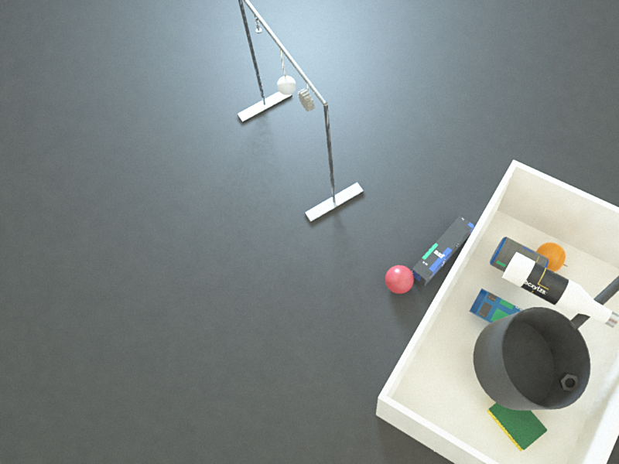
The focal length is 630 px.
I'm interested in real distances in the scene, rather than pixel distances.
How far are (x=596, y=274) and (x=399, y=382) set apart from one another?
0.536 metres

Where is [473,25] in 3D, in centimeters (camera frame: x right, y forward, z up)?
(47.4, 181.8, 59.8)

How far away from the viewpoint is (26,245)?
1.632 meters

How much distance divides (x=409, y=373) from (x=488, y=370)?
0.212 m

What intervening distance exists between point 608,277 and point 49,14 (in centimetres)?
178.1

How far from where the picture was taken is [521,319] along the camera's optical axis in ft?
4.469

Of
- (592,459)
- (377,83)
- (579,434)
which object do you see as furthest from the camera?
(377,83)

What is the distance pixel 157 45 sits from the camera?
74.00 inches

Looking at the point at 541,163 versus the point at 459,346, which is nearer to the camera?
the point at 459,346

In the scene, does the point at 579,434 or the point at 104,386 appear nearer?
the point at 579,434

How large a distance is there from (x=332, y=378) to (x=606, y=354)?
2.017 feet

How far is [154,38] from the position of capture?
1892mm

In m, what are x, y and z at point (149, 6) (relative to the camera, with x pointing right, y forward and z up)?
(-0.496, 1.947, 0.700)

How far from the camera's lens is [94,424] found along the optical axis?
1.428 m

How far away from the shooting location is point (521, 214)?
152.1 cm

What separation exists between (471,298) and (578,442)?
376mm

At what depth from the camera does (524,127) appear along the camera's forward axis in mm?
1663

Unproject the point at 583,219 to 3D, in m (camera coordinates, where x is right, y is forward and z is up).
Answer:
(0.609, 1.397, 0.028)

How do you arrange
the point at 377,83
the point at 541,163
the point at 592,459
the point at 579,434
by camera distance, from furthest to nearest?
the point at 377,83
the point at 541,163
the point at 579,434
the point at 592,459

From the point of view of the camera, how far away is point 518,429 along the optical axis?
1.320 meters

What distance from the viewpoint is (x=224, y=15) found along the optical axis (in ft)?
6.257

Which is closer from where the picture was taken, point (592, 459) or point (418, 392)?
point (592, 459)

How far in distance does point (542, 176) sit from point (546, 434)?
0.553 metres
